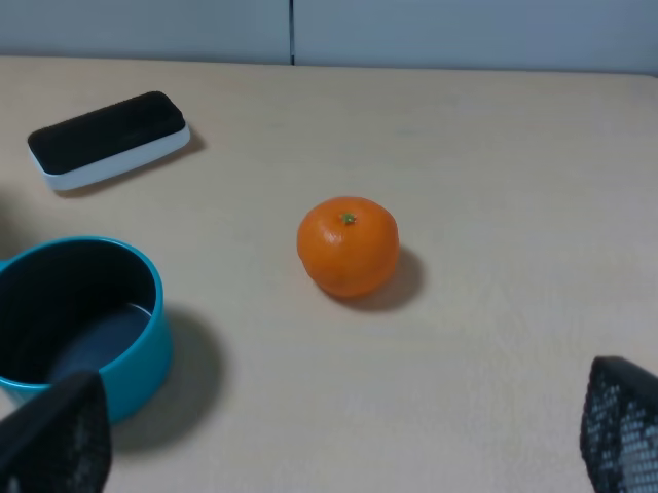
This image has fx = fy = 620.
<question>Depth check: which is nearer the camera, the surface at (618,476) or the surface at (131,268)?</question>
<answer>The surface at (618,476).</answer>
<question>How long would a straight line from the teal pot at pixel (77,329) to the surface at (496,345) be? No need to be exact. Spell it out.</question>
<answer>Eleven inches.</answer>
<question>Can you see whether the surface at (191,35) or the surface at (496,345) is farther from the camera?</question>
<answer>The surface at (191,35).</answer>
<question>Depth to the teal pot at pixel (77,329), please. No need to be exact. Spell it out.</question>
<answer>Sixteen inches.</answer>
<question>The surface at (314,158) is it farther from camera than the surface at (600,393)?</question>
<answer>Yep.</answer>
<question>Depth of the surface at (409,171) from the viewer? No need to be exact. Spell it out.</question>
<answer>Twenty-one inches.</answer>
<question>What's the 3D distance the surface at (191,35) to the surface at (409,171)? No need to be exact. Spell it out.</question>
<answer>Ten inches.</answer>
